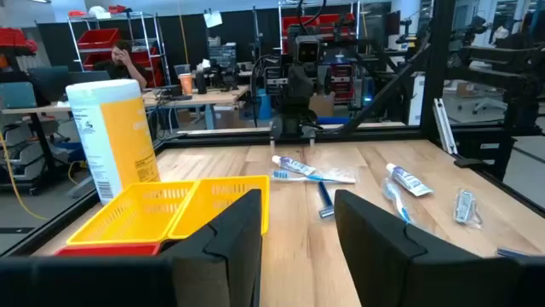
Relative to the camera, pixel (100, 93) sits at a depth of 417 mm.
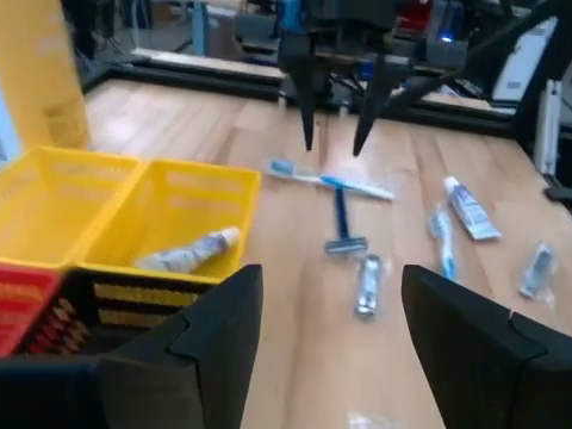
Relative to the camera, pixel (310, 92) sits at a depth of 311 mm.
